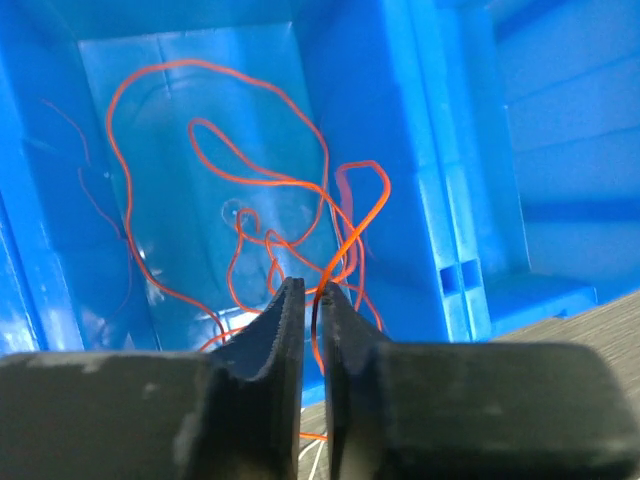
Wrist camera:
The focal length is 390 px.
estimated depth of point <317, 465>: 0.268 meters
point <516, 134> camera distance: 0.288 meters
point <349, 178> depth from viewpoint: 0.223 meters
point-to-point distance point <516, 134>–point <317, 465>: 0.276 meters
